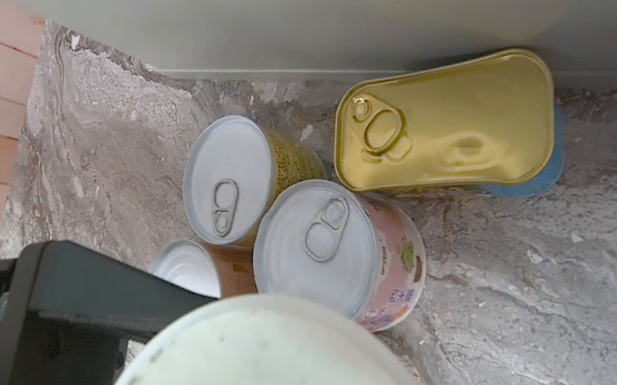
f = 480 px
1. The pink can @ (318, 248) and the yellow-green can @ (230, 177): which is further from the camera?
the yellow-green can
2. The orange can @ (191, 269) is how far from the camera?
roughly 29.1cm
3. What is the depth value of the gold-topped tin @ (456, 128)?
roughly 22.4cm
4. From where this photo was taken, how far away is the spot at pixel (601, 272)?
roughly 22.8cm
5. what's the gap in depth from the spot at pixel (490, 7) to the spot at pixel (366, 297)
roughly 4.1cm
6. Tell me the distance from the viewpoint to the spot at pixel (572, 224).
roughly 23.7cm
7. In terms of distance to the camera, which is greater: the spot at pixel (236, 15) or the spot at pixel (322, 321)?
the spot at pixel (236, 15)
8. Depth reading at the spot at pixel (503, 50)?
roughly 22.0cm
